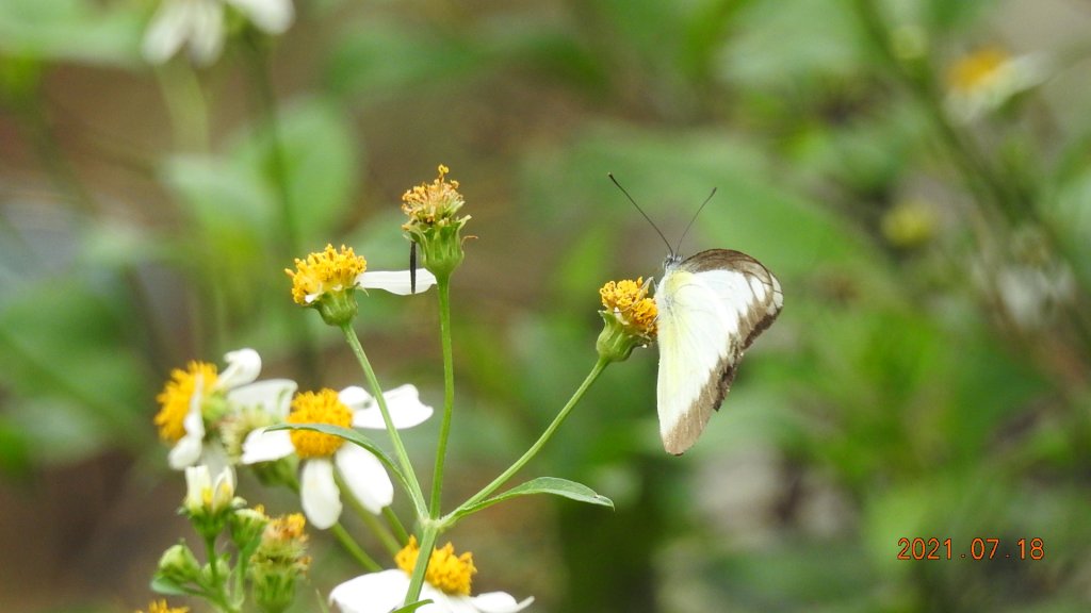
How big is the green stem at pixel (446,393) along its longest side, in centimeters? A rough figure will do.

3 cm, roughly.

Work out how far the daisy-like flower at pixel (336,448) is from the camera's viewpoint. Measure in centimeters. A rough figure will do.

Estimated at 28 cm.

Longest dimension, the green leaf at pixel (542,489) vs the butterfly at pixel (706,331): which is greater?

The butterfly comes out bigger.

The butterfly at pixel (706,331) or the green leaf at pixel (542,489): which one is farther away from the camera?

The butterfly sits farther back.

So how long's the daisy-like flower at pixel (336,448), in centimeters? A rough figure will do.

Looks like 3 cm.

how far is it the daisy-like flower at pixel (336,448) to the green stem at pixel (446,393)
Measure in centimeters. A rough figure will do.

approx 4 cm

